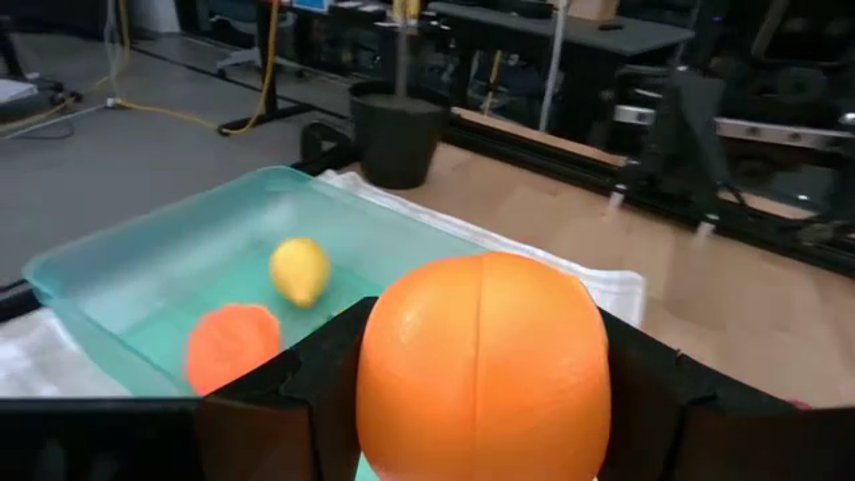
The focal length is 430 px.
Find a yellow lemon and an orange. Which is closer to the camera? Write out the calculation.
Yellow lemon: pixel (301, 267), depth: about 30.2 cm
Orange: pixel (485, 396), depth: about 7.0 cm
Comparison: 7.0 < 30.2
Closer: orange
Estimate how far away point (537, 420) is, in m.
0.069
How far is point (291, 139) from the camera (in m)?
2.629
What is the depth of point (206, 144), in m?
2.428
